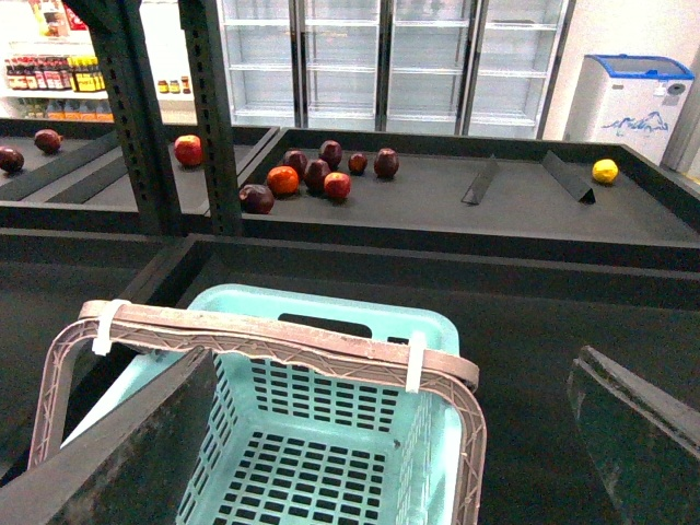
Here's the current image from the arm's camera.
Where in the image do you see a handle, and how far from the camera (in inches)? (286, 342), 10.3 in
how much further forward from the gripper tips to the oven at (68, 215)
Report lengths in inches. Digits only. no oven visible
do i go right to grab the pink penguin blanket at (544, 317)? no pink penguin blanket in this image
Point to the basket. (329, 317)
